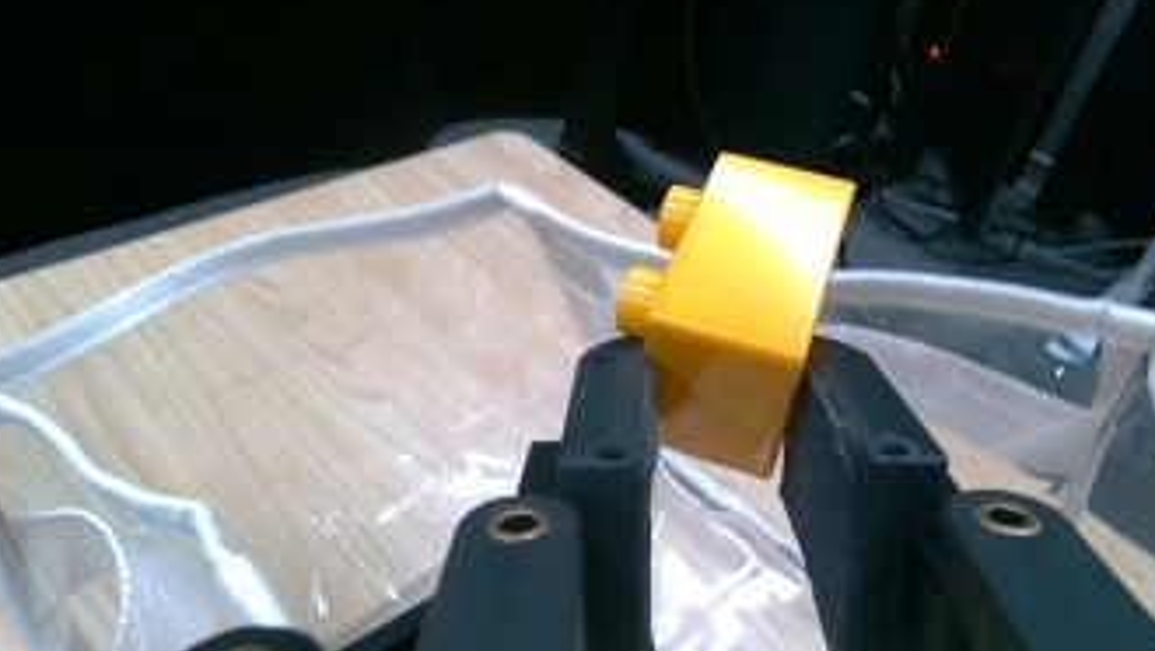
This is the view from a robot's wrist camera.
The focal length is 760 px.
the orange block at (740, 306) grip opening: 2.8 cm.
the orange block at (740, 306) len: 5.0 cm.
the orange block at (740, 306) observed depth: 10.5 cm.
